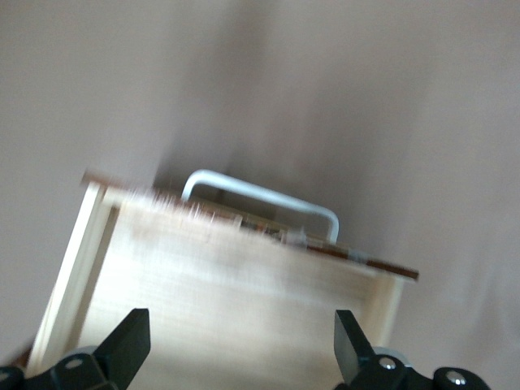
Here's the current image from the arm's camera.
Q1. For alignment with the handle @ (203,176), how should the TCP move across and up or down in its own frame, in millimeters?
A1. left 70, up 68

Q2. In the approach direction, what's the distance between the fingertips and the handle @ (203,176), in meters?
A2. 0.271

